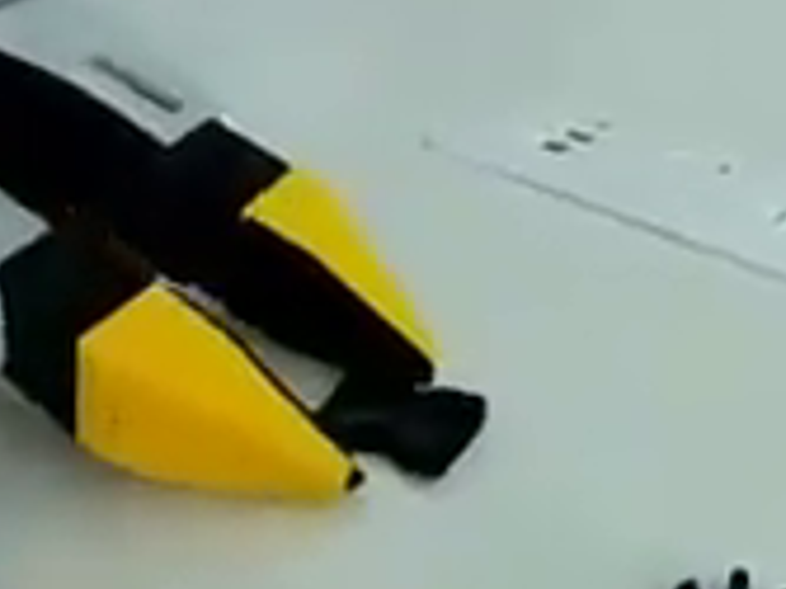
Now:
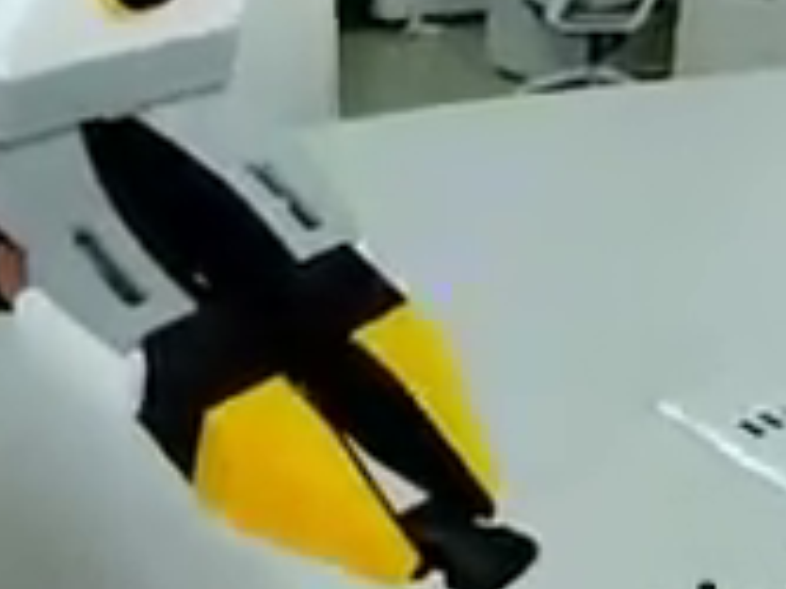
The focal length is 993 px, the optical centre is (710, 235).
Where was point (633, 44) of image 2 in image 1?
out of view
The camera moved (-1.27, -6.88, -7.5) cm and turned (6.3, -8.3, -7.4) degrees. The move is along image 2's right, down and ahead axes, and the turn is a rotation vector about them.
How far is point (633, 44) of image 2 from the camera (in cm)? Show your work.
Same point in image 1: out of view, so can't triangulate
Estimated depth ≈ 344.8 cm
